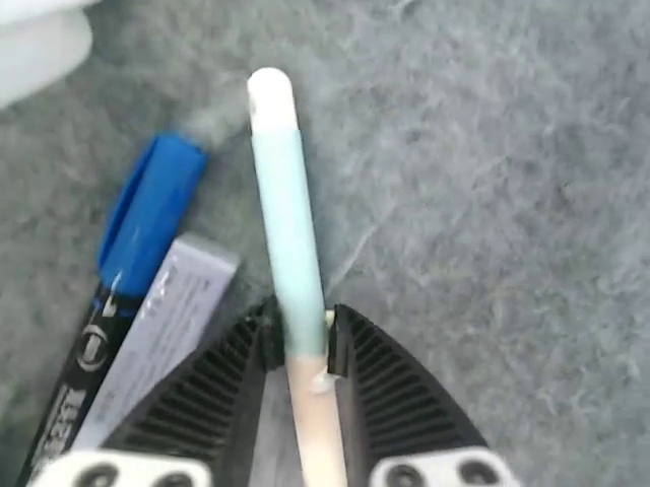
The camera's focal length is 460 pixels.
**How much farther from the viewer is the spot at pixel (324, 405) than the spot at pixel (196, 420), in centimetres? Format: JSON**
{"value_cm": 3}

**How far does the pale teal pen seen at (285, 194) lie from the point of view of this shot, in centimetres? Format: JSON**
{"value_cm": 11}

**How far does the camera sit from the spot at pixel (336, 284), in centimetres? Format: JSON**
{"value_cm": 12}

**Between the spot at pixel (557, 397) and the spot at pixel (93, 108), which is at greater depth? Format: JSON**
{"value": "spot at pixel (557, 397)"}

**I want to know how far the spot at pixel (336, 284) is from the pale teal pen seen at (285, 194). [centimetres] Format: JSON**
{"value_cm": 3}

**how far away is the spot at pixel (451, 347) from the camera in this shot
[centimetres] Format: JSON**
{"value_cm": 13}

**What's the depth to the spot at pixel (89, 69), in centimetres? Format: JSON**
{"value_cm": 11}

